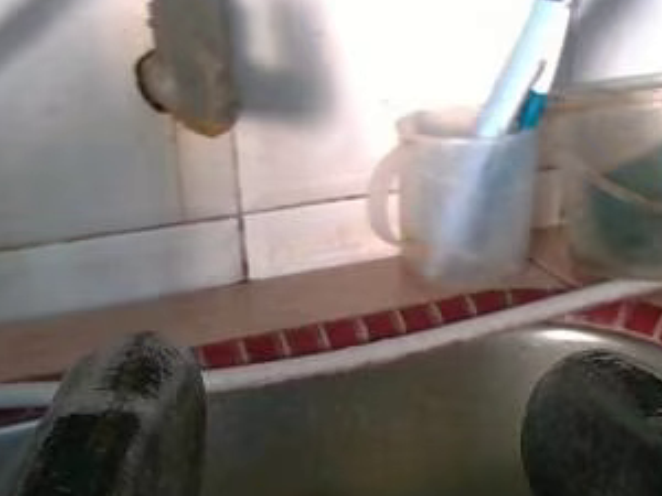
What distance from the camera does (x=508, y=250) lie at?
0.43 meters

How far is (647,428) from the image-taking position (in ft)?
0.26

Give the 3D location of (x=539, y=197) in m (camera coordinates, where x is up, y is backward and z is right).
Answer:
(0.024, -0.433, 0.099)

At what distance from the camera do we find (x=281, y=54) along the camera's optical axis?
427mm

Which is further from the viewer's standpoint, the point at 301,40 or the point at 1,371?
the point at 301,40

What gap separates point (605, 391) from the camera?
3.56 inches

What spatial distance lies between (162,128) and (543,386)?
339mm

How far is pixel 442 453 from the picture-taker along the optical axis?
1.377 ft

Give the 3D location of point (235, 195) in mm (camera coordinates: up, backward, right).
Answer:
(26, -442, -48)

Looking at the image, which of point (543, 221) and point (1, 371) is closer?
point (1, 371)

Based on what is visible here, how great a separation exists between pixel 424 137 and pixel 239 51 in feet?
0.31

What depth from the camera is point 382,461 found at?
0.41m

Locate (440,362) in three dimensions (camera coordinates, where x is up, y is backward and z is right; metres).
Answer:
(-0.052, -0.403, 0.049)

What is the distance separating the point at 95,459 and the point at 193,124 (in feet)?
0.96

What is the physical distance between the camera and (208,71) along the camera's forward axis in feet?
1.13

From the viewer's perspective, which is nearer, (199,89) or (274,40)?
(199,89)

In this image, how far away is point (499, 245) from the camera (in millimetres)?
427

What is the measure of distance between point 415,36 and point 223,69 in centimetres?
13.3

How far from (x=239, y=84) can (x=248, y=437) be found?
164 millimetres

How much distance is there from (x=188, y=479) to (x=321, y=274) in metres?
0.37

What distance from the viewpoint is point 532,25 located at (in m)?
0.38

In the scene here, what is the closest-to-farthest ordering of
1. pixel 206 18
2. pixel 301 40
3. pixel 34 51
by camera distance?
pixel 206 18 → pixel 34 51 → pixel 301 40

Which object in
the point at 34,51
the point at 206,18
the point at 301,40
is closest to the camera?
the point at 206,18
